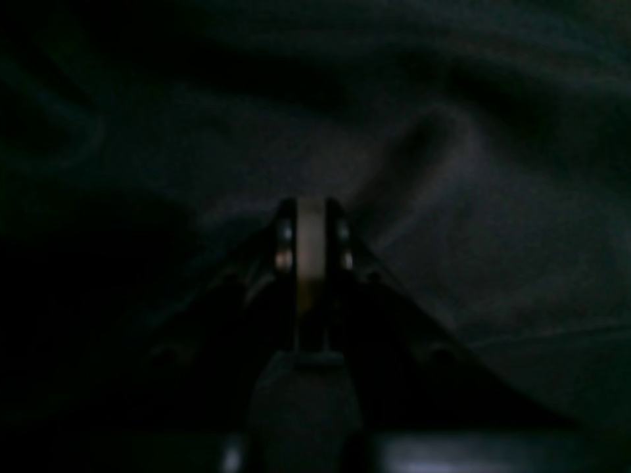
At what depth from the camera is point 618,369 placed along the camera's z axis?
206 millimetres

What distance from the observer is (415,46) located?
0.542ft

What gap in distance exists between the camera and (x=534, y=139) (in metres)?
0.177

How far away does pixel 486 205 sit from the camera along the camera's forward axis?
182mm

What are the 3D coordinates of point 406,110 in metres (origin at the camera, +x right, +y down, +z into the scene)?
(0.043, -0.060, 0.170)

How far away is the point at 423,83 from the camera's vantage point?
169 millimetres

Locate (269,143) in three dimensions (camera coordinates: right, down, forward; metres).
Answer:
(-0.022, -0.044, 0.168)

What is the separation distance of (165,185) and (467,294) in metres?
0.162

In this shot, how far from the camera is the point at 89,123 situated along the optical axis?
157 millimetres

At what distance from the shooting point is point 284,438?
0.661ft

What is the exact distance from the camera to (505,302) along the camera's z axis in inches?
7.62

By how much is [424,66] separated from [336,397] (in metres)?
0.175

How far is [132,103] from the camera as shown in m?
0.160

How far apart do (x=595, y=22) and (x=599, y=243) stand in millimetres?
107

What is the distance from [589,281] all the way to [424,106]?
5.15 inches

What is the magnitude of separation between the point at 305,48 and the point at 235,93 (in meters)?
0.038

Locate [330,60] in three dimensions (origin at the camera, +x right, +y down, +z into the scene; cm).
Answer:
(0.7, -8.0, 16.3)

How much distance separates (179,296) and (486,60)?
184mm
